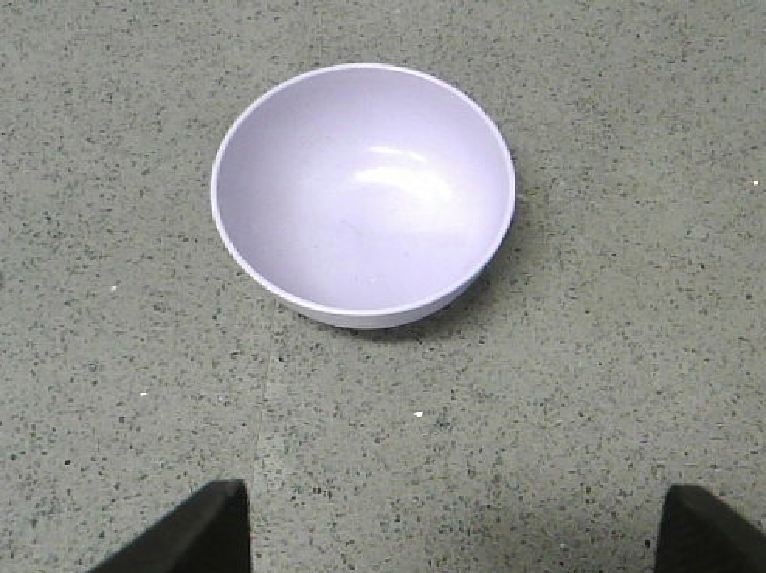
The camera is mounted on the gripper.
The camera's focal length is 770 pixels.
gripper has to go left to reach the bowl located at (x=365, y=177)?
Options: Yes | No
Yes
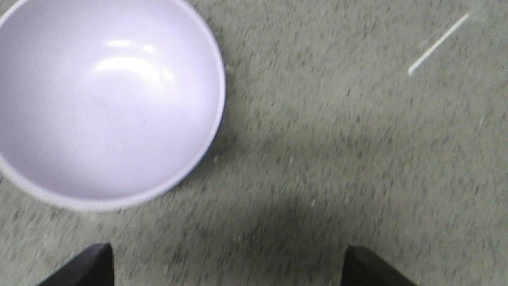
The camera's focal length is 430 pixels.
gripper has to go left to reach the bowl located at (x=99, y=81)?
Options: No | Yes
Yes
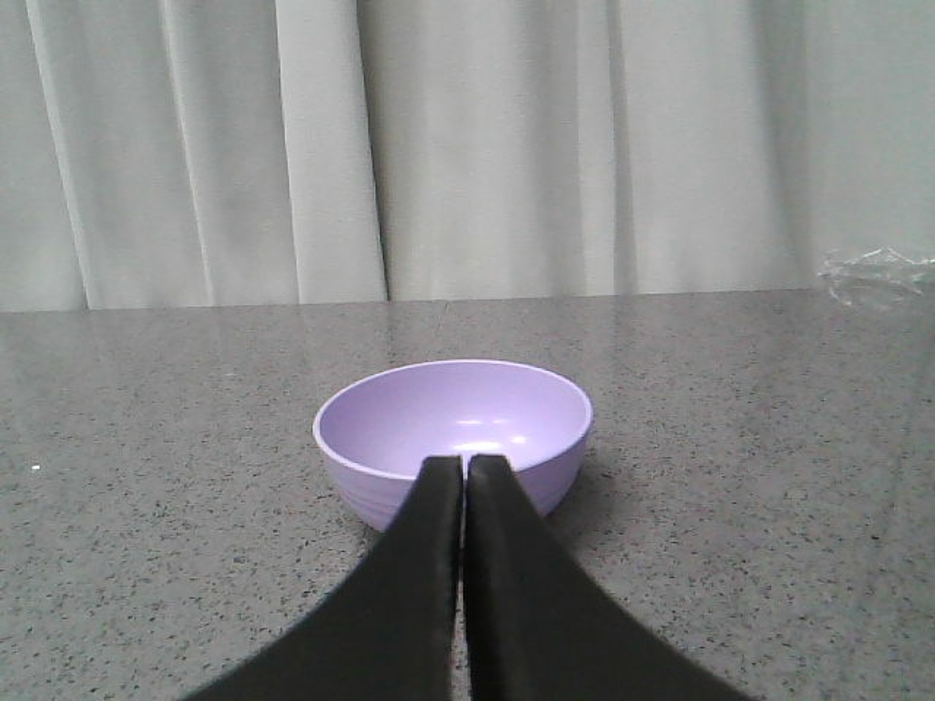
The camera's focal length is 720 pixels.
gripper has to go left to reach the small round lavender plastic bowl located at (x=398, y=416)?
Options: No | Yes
Yes
